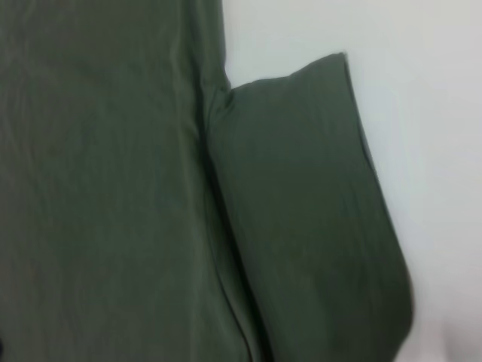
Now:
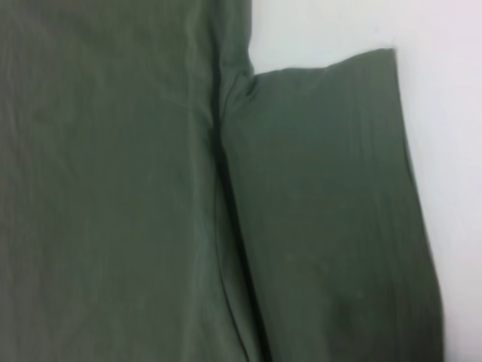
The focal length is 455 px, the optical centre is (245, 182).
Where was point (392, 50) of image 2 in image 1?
[342, 53]
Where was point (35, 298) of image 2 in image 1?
[61, 312]
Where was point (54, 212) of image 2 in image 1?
[72, 232]
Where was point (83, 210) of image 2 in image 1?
[97, 227]
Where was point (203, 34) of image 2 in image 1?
[184, 59]
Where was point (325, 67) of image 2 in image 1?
[288, 76]
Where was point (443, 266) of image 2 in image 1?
[402, 237]
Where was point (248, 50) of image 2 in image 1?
[224, 67]
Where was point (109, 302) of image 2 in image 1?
[125, 306]
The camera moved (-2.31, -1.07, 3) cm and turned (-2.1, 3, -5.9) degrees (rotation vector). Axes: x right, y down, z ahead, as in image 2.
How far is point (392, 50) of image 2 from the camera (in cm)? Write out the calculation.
Match in image 1: (342, 53)
Lens distortion: small
Corrected for the turn = (342, 53) rotated by (2.1, -3, 5.9) degrees = (332, 46)
Disparity in x = 332 − 392 = -60 px
Pixels from centre = 332 − 245 = 87 px
Depth = (focal length × move right − pixels from centre × move ahead) ÷ disparity = (455 × (-2.31) − 87 × 3) ÷ (-60) = (-1051.05 − 261) ÷ (-60) = -1312.05 ÷ (-60) = 21.9 cm
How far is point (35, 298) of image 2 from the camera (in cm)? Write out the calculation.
Match in image 1: (61, 312)
Lens distortion: small
Corrected for the turn = (61, 312) rotated by (2.1, -3, 5.9) degrees = (23, 276)
Disparity in y = 276 − 298 = -22 px
Pixels from centre = 276 − 182 = 94 px
Depth = (focal length × move down − pixels from centre × move ahead) ÷ disparity = (455 × (-1.07) − 94 × 3) ÷ (-22) = (-486.85 − 282) ÷ (-22) = -768.85 ÷ (-22) = 34.9 cm
